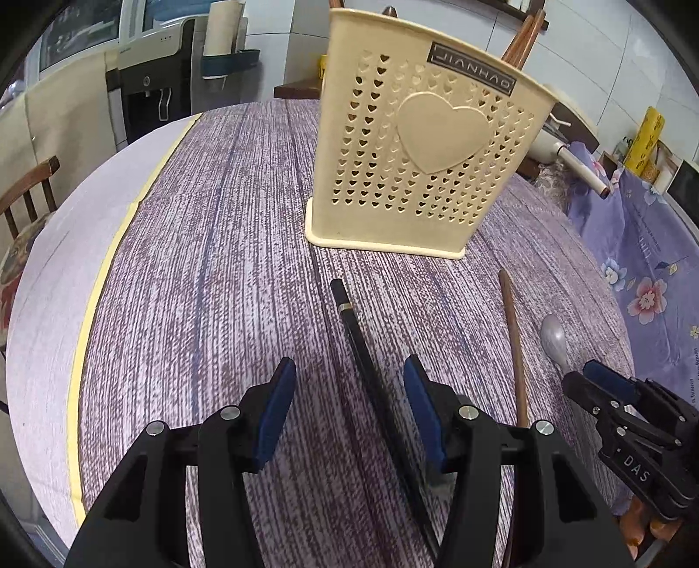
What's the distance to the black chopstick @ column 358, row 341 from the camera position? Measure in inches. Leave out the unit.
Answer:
5.6
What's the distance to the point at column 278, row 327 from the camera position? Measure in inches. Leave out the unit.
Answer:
5.6
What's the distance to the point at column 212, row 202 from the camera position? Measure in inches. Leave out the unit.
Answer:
7.8
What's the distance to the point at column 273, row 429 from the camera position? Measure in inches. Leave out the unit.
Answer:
3.0
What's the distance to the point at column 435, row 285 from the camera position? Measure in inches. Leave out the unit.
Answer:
7.3
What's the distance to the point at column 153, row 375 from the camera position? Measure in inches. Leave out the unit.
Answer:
4.3
